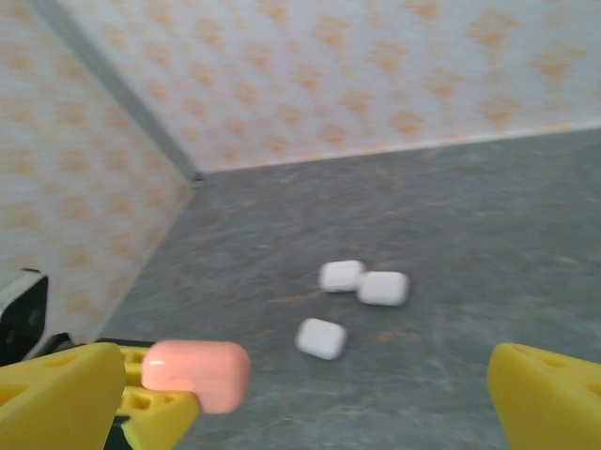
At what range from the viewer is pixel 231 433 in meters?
0.441

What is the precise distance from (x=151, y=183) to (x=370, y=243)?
0.594 m

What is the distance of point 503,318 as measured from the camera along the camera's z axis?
391 mm

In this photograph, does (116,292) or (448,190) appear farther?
(116,292)

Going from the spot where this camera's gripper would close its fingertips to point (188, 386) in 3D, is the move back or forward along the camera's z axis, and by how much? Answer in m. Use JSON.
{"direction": "forward", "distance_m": 0.109}

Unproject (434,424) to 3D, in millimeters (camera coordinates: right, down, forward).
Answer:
(127, 198, 356)

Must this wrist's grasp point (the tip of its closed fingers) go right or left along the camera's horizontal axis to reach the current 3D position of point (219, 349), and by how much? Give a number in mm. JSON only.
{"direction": "left", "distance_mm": 50}

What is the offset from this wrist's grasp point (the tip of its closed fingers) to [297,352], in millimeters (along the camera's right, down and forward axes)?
(-10, 135, 381)

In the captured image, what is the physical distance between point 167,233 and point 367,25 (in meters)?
0.578

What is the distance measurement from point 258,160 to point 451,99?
440mm

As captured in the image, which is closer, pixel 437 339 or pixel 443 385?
pixel 443 385

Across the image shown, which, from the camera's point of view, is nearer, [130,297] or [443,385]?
[443,385]

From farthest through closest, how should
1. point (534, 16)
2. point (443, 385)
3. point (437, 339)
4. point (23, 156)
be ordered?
point (23, 156) > point (534, 16) > point (437, 339) > point (443, 385)

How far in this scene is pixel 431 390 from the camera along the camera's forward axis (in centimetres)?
37.6

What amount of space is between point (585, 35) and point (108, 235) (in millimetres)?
886

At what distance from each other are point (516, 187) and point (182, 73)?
631mm

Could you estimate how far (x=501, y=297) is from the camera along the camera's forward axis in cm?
40.6

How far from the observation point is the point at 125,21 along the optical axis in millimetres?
677

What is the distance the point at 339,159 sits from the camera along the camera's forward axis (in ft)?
2.327

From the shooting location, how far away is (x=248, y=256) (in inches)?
25.22

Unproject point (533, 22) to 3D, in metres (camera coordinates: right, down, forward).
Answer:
(0.288, -0.250, 0.456)

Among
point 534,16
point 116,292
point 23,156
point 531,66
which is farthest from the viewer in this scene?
point 116,292

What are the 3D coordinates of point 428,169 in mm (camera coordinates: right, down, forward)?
(200, -85, 588)

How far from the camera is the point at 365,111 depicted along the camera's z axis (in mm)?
642

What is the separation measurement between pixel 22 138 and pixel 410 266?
0.711 metres

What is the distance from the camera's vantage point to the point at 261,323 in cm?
53.1

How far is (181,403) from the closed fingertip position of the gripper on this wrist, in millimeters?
138
